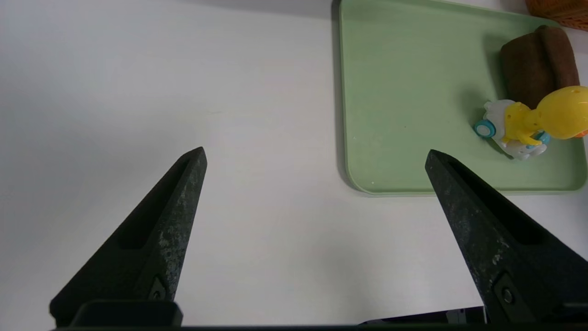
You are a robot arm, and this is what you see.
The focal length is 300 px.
what is distance of the point at column 85, row 53 to the camera
(in inches)

Roughly 12.1 in

The point at column 326, row 19 is how far from the camera? (in inches)

Roughly 15.0 in

From this vantage point, how far off is the point at column 569, row 191? (in inches)

Roughly 16.9 in

Estimate the distance between the camera and the point at column 448, row 46. (in inches)

Roughly 16.3 in

Seen from the camera, which is farther off, the point at column 452, row 203 or the point at column 228, row 166?

The point at column 228, row 166

